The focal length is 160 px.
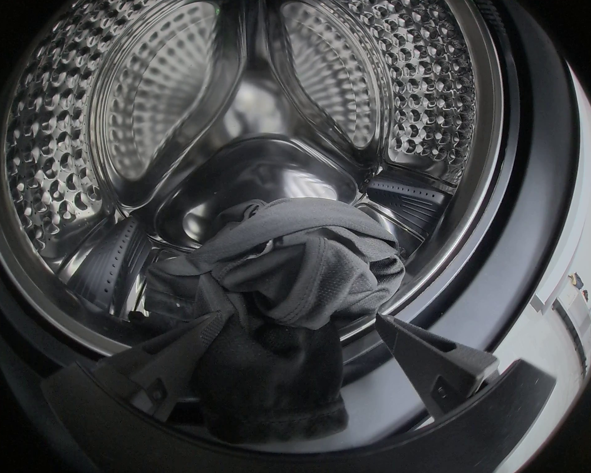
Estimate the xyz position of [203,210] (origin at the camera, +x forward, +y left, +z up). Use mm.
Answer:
(217, 136, 38)

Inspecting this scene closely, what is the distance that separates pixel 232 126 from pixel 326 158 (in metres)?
0.147

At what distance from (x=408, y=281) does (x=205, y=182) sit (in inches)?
9.92

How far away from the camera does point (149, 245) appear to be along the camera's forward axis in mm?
186

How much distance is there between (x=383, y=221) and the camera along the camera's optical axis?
270mm

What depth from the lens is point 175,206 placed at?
0.198 meters

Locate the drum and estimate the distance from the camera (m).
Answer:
(185, 122), 0.143 m

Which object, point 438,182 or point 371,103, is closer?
point 438,182

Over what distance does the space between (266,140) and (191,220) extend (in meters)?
0.162

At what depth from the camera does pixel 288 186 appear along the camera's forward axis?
0.807 feet

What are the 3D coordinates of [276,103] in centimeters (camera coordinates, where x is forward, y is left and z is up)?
(16.1, 2.3, 16.3)

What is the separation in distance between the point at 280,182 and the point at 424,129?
249 mm

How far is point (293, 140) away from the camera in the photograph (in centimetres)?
19.7

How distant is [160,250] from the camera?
0.204 metres

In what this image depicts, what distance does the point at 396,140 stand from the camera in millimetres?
240

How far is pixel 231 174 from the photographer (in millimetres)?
196

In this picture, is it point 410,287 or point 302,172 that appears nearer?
point 410,287

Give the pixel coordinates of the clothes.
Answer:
(289, 276)

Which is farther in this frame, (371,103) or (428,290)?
(371,103)
